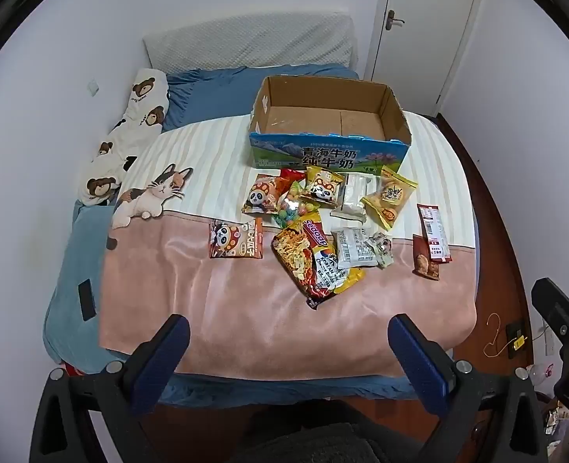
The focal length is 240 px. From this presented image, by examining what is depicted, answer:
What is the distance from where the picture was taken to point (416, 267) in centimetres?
40.4

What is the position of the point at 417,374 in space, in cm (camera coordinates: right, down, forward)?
(5.8, 6.1, 8.0)

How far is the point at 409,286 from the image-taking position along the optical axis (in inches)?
15.54

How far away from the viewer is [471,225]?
0.429m

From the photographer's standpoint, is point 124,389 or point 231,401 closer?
point 124,389

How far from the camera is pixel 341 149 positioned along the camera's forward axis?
0.434 m

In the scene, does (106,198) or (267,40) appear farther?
(267,40)

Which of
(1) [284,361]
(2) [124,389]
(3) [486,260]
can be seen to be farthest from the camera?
(3) [486,260]

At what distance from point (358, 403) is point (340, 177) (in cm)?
94.9

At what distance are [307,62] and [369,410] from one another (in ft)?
6.356

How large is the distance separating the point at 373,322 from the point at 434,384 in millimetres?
342

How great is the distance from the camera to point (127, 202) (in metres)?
0.461

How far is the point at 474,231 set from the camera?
425 millimetres

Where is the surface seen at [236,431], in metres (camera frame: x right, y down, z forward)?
(-0.215, 0.878, 0.790)

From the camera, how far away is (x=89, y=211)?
2.225 feet

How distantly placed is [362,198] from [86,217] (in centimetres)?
89.6

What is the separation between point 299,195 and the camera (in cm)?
46.2

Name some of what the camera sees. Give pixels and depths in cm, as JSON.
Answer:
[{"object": "panda packet", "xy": [235, 239], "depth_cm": 43.5}, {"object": "bear-print pillow", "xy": [130, 135], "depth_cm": 88.9}, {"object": "Sedaap noodle pack", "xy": [310, 257], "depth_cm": 41.1}, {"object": "yellow biscuit bag", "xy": [391, 198], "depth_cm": 43.8}, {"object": "open cardboard box", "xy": [328, 151], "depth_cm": 44.1}, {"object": "black phone-like slab", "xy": [87, 296], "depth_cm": 56.0}]
